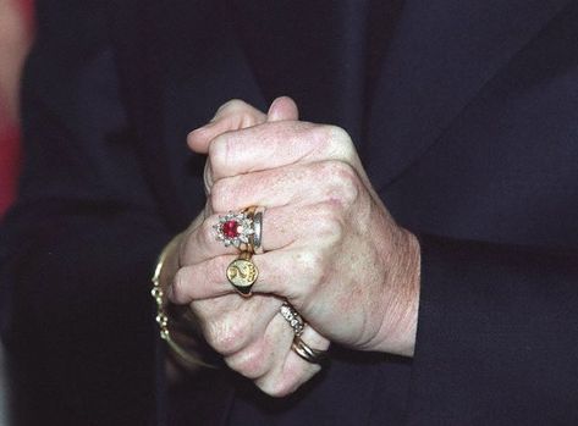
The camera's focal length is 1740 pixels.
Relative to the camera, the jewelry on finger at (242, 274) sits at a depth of 67.4cm.
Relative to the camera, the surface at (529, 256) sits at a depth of 70.2cm.
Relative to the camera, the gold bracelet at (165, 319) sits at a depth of 78.3cm.
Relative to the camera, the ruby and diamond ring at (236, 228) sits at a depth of 67.8cm.
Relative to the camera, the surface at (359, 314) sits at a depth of 68.9cm.
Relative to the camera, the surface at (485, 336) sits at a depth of 69.3cm.
